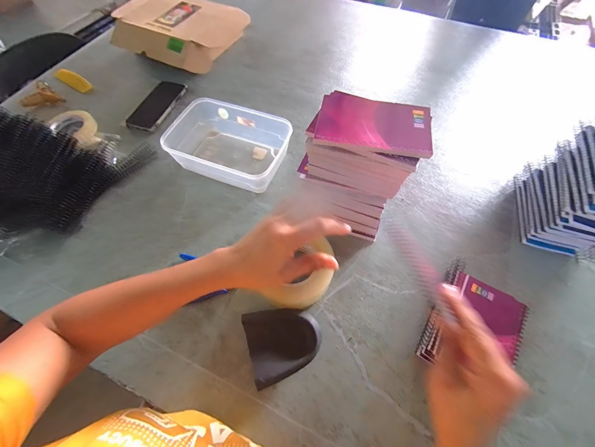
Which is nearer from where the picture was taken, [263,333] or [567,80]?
[263,333]

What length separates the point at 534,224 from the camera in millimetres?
454

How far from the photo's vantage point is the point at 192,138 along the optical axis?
1.894 feet

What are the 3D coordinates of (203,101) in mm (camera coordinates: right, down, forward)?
(-208, -268, 564)

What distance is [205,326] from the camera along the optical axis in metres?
0.41

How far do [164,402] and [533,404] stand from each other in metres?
0.52

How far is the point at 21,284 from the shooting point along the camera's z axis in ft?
1.50

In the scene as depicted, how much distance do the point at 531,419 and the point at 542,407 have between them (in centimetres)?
2.4

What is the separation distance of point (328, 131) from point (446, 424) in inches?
11.74

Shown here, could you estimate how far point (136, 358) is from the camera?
0.40m

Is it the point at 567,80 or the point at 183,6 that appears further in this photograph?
the point at 567,80

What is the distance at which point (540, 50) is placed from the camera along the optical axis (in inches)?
44.31

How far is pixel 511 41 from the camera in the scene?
44.73 inches

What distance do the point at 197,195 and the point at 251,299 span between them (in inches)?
9.80

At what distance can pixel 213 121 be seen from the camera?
0.60m

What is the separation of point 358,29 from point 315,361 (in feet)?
3.48

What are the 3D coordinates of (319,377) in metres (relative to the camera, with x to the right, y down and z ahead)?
(0.031, 0.224, 0.373)

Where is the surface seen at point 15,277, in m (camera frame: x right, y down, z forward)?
(-0.514, 0.098, 0.466)

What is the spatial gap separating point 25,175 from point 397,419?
2.426 ft

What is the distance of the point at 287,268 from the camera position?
0.859 ft

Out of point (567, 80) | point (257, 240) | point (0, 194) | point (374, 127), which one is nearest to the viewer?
point (257, 240)

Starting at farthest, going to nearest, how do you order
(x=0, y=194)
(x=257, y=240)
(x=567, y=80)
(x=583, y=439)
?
(x=567, y=80)
(x=0, y=194)
(x=583, y=439)
(x=257, y=240)
